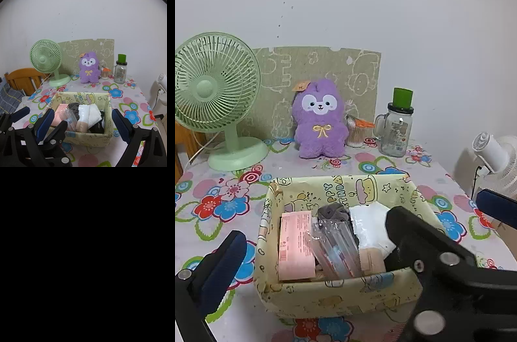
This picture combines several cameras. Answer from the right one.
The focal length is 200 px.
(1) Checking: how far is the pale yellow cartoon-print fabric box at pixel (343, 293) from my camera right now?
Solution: approx. 13.9 cm
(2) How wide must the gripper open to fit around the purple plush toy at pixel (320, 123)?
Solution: approx. 12.6 cm
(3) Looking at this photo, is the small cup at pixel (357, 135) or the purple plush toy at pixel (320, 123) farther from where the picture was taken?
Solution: the small cup
